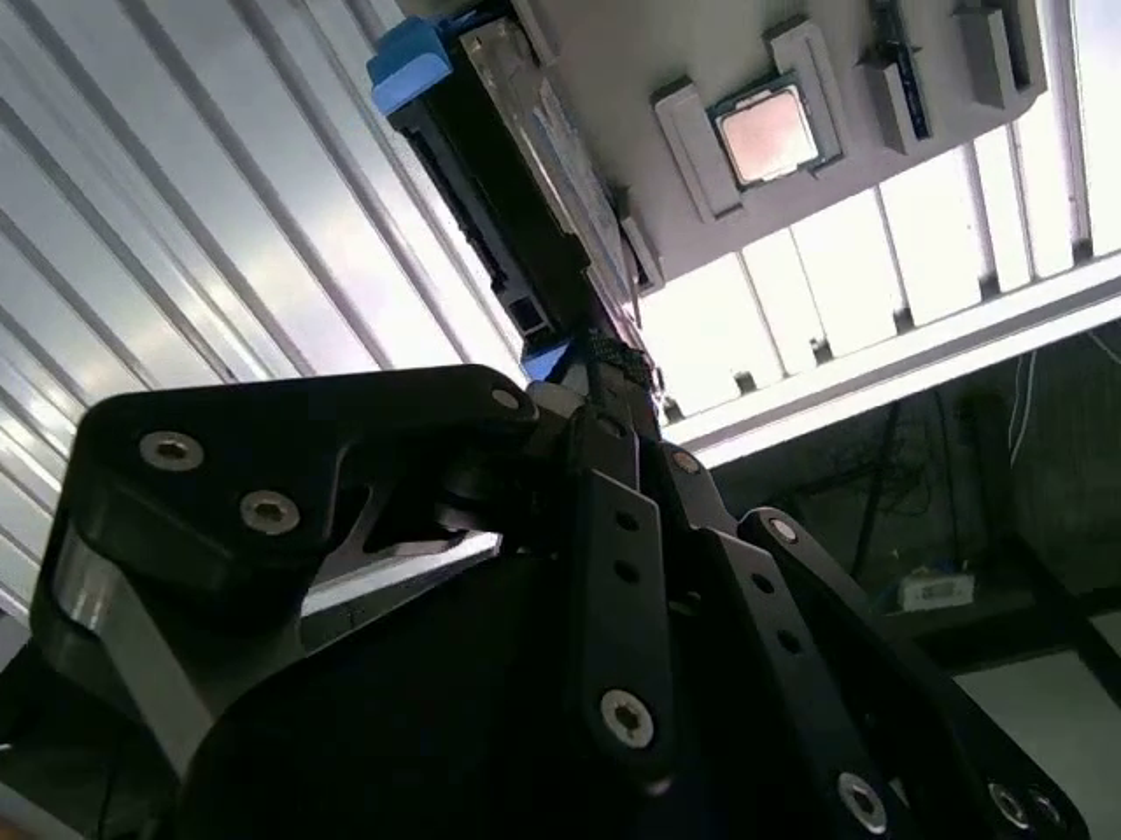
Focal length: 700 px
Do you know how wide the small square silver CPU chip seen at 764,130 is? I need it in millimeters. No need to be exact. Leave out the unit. 33
